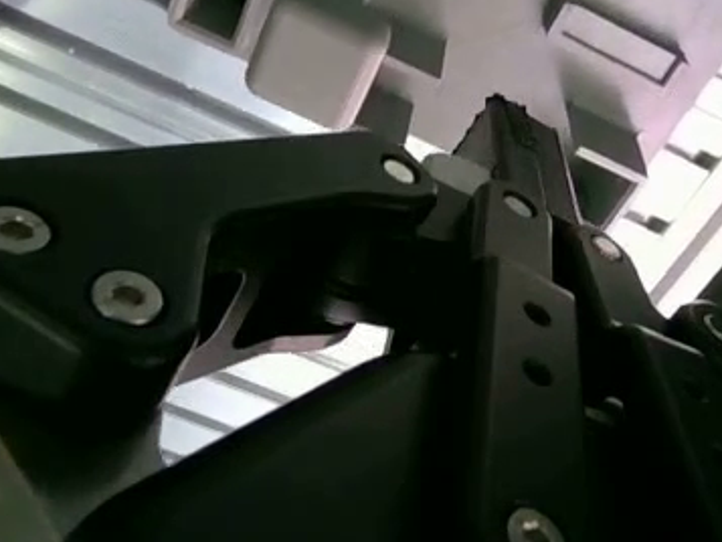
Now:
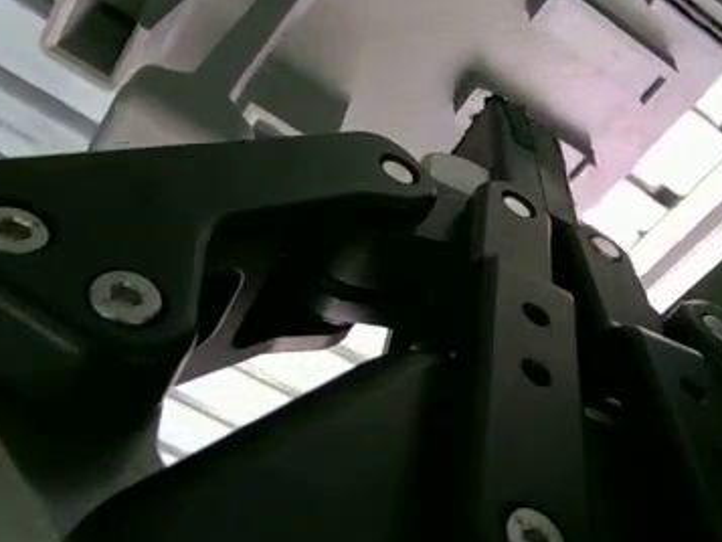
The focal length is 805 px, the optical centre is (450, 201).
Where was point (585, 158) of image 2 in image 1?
[677, 59]
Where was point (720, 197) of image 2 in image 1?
out of view
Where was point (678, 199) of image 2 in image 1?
out of view
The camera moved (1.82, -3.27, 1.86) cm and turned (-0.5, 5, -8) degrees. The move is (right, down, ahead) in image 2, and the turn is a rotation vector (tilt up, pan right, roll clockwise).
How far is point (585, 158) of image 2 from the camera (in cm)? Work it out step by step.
Match in image 1: (677, 59)
Lens distortion: small
Without the rotation = (677, 59) rotated by (0.5, -5, 8) degrees = (621, 82)
Disparity in y = 82 - 158 = -76 px
Pixels from centre = 82 - 201 = -119 px
Depth = (focal length * move down - pixels from centre * move ahead) / disparity = (805 * (-3.27) - (-119) * 1.86) / (-76) = (-2632.35 - (-221.34)) / (-76) = -2411.01 / (-76) = 31.7 cm
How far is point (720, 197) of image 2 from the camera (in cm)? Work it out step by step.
Match in image 1: out of view, so can't triangulate
Depth ≈ 33.6 cm
